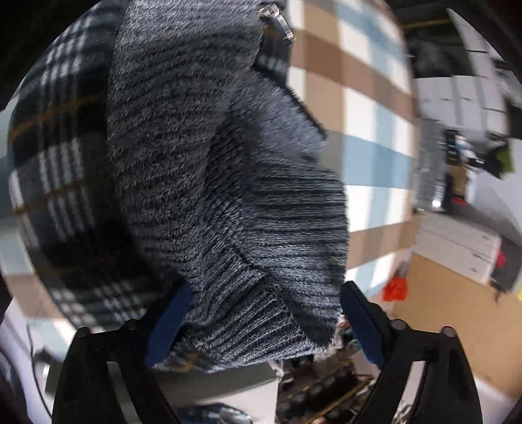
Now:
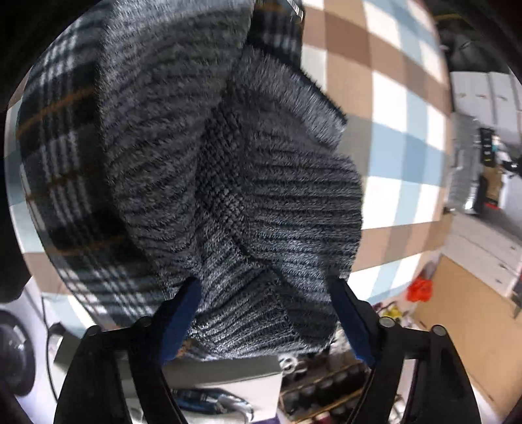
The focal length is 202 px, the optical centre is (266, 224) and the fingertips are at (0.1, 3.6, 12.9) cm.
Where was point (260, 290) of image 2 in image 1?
[263, 296]
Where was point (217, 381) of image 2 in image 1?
[217, 394]
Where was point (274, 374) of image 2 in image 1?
[270, 381]
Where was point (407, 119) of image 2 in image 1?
[376, 129]
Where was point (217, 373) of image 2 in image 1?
[216, 387]
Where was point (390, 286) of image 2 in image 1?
[368, 287]
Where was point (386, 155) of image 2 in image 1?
[358, 164]
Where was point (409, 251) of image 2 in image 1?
[383, 252]
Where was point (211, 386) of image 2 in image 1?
[212, 400]
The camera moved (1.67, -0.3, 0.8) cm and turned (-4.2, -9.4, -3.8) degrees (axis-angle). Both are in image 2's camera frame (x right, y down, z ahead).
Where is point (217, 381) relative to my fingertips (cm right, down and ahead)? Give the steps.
In image 1: (217, 394)
Lens distortion: too large to triangulate
Depth ≈ 19.3 cm
Right of the camera ≈ -6.3 cm
Down from the camera ≈ 19.8 cm
From the fingertips = (right, down, depth) - fingertips = (-6.3, 19.8, 19.3) - (0.1, 3.6, 12.9) = (-6.4, 16.2, 6.4) cm
Is that point where the fingertips would close? no
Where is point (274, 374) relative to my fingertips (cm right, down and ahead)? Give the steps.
In image 1: (270, 381)
Lens distortion: too large to triangulate
Depth ≈ 20.7 cm
Right of the camera ≈ 1.0 cm
Down from the camera ≈ 19.3 cm
From the fingertips = (right, down, depth) - fingertips = (1.0, 19.3, 20.7) - (0.1, 3.6, 12.9) = (0.9, 15.7, 7.8) cm
Is that point where the fingertips would close? no
